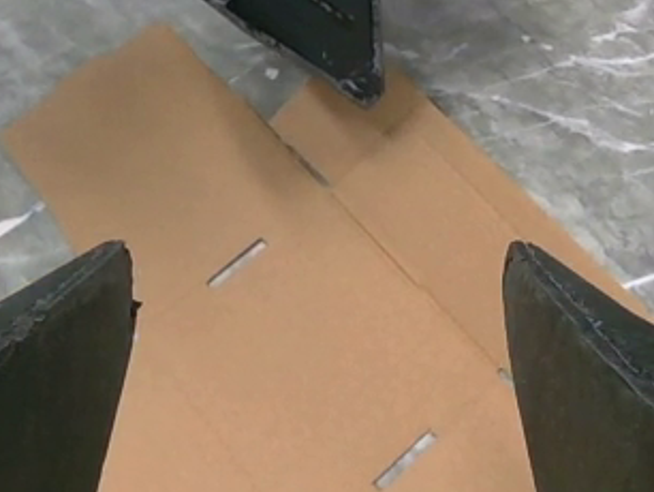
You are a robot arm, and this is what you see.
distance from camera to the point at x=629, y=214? ~36cm
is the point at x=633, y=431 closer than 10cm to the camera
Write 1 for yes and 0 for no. 1
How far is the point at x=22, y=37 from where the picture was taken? ~41cm
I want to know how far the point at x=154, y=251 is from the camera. ~37cm
